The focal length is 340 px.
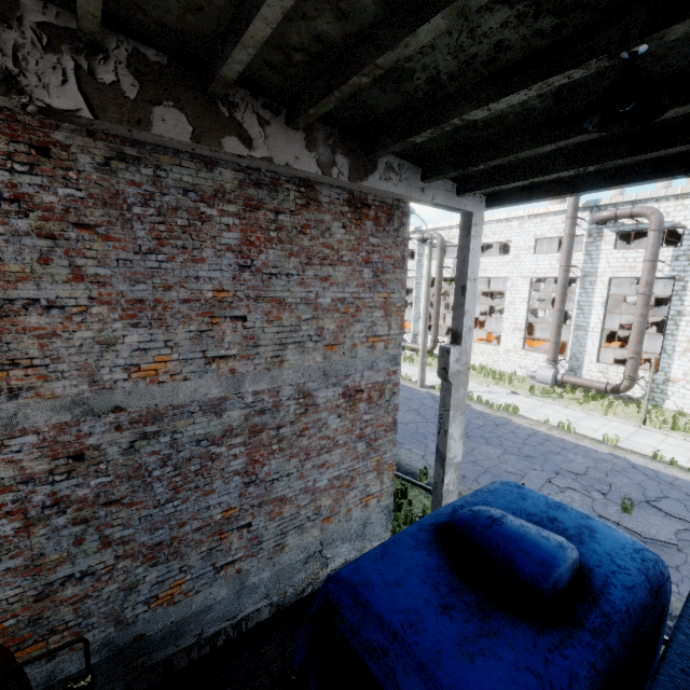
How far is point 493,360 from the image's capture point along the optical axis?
26391mm

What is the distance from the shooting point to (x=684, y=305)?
1767 centimetres

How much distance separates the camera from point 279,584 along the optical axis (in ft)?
21.1

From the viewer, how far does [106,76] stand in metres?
3.29

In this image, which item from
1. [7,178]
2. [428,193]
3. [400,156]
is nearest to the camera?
[7,178]

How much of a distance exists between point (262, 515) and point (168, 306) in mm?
3848

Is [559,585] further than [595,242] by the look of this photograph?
No

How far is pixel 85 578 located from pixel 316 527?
3.65 meters

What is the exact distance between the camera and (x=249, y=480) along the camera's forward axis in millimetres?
5723

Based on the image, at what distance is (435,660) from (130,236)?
507cm

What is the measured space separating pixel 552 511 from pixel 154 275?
5.48m

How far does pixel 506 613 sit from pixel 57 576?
5205 mm

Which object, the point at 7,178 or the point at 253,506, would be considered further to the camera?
the point at 253,506

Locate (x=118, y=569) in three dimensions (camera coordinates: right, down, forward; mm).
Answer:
(-3117, 3087, 4738)

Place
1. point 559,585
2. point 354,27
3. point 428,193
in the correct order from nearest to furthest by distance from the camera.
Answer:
1. point 559,585
2. point 354,27
3. point 428,193

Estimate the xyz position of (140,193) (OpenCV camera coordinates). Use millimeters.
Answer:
(-2503, -1856, 4227)

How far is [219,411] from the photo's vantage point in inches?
206

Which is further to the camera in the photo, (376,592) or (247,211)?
(247,211)

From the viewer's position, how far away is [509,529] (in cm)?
305

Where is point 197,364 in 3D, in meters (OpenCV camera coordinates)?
(-2.11, 0.29, 4.95)

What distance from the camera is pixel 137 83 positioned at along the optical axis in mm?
3441

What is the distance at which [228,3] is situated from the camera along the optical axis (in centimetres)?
294

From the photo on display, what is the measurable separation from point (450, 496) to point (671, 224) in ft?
65.4
